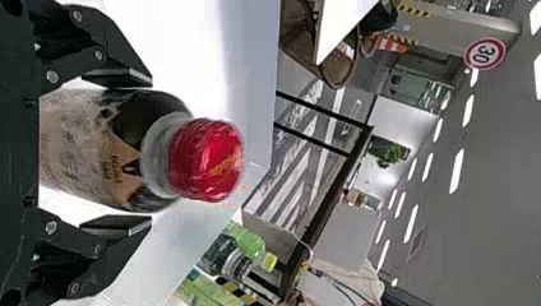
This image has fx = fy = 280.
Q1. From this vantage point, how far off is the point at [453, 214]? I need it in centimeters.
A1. Roughly 510.7 cm.

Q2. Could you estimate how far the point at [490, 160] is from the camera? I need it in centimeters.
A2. Roughly 462.9 cm.

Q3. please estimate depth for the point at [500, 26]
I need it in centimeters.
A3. Roughly 594.8 cm.

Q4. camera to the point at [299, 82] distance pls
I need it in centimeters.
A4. Roughly 343.7 cm.

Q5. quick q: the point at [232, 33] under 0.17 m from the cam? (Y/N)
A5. N.

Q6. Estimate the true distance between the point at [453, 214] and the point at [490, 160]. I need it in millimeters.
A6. Roughly 1186 mm.

